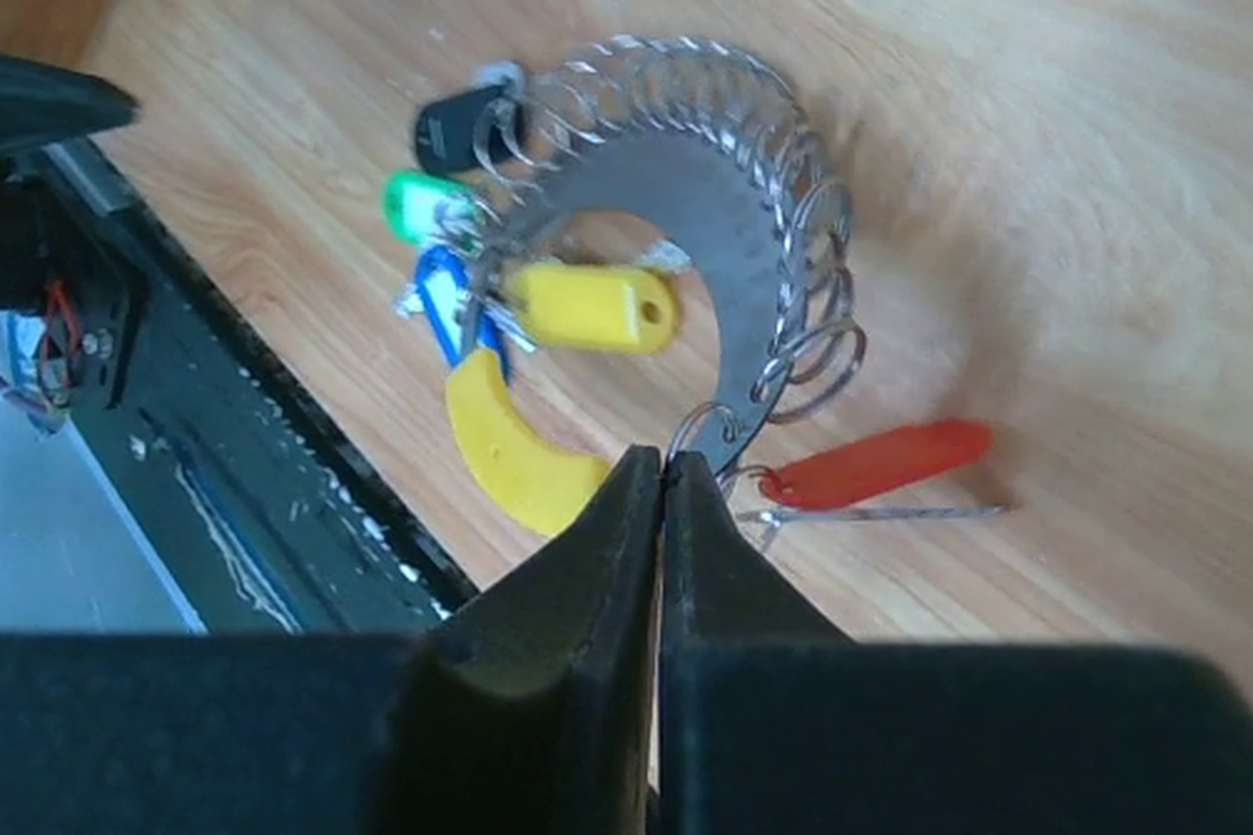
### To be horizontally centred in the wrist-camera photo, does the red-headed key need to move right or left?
Left

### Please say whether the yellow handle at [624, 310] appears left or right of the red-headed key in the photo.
Left

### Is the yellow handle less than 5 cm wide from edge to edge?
Yep

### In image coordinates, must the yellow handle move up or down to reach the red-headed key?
Down

